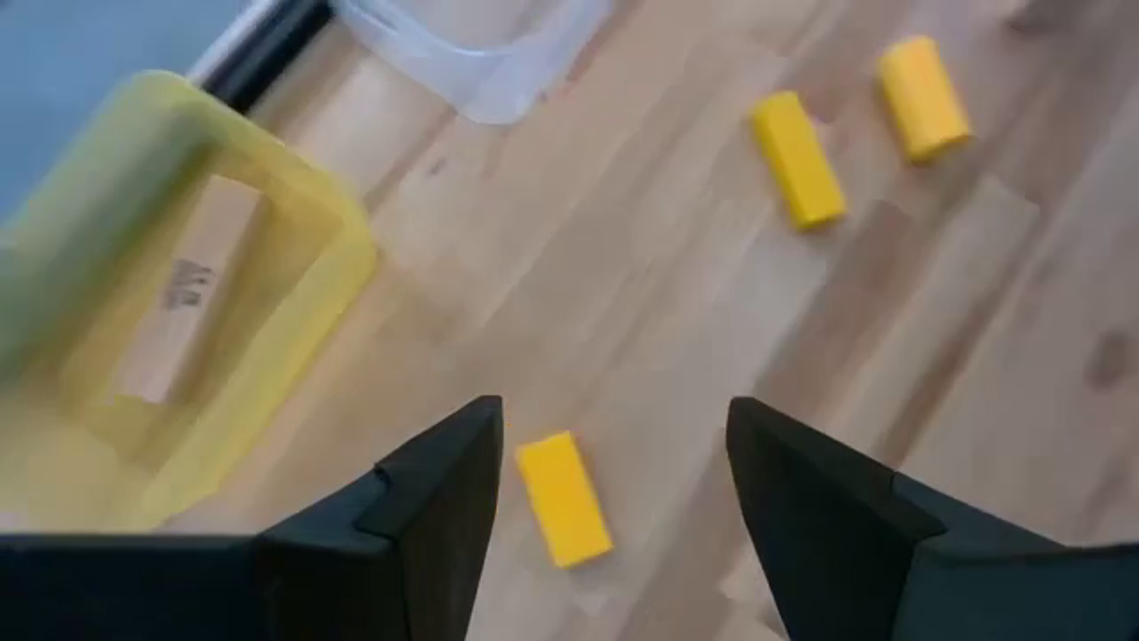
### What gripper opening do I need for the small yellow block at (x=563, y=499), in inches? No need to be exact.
1

